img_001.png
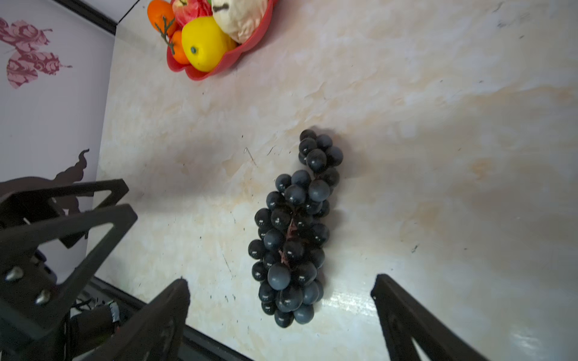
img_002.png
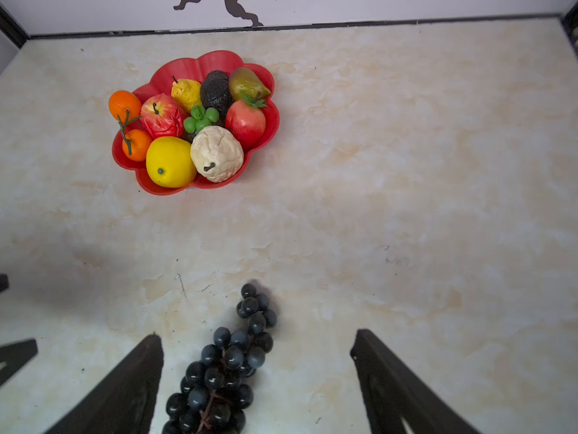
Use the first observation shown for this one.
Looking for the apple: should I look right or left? left
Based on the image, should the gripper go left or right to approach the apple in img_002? left
